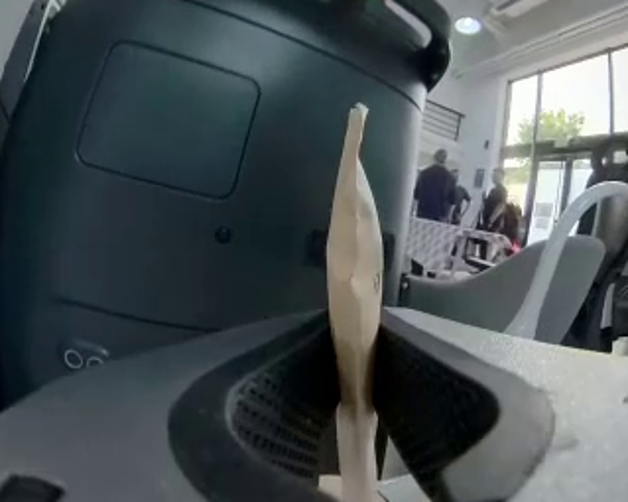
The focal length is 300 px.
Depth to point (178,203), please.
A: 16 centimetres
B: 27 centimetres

B

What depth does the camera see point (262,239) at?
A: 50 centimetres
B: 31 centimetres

B

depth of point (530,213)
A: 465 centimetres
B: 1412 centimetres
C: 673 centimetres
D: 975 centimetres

A

